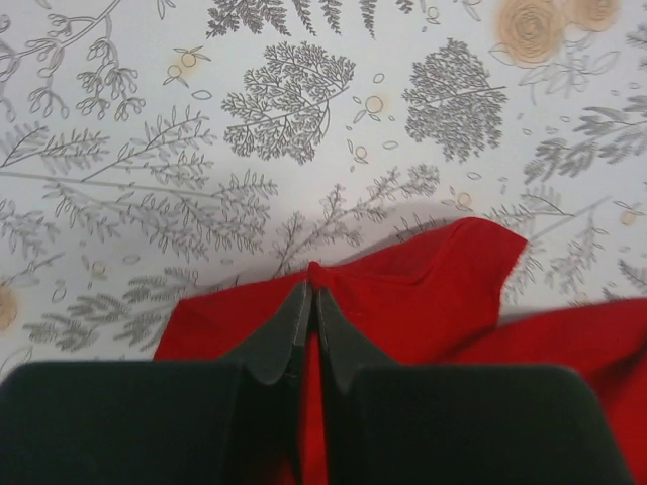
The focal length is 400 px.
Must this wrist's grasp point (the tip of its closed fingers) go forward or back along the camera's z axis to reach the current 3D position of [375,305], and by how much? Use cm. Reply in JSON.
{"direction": "forward", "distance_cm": 6.3}

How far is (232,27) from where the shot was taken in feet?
0.63

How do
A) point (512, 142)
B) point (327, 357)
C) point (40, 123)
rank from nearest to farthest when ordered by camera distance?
point (327, 357), point (40, 123), point (512, 142)

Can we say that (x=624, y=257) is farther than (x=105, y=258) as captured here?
Yes

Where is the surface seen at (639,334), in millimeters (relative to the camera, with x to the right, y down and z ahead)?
(199, 55, 241)

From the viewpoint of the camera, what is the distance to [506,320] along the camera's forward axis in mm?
233

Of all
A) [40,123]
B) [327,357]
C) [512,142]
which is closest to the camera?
[327,357]

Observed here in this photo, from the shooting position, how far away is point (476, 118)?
0.22 metres

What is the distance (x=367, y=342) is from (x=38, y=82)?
196 mm

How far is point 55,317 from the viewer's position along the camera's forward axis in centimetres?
19.8

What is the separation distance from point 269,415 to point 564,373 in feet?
0.11

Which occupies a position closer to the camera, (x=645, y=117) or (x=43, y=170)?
(x=43, y=170)

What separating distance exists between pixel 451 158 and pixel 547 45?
8.3cm

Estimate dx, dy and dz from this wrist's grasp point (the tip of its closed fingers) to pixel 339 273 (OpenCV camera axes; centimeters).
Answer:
(1.4, -0.4, 5.6)

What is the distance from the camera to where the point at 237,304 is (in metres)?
0.20

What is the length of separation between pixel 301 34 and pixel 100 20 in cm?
9.5

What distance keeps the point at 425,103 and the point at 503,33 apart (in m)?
0.06

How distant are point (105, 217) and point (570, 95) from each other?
0.855ft

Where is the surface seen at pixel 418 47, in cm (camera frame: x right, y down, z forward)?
(5.4, -10.4, 20.7)

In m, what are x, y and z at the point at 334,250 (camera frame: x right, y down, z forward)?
(0.010, 0.002, 0.214)

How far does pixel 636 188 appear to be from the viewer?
0.24 m

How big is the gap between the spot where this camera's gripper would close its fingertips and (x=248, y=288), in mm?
64

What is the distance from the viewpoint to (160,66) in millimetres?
191

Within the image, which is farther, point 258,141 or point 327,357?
point 258,141

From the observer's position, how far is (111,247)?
197mm

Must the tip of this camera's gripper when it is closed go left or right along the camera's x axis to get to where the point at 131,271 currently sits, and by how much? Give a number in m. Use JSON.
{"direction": "left", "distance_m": 0.092}

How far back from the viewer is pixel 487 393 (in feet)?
0.10
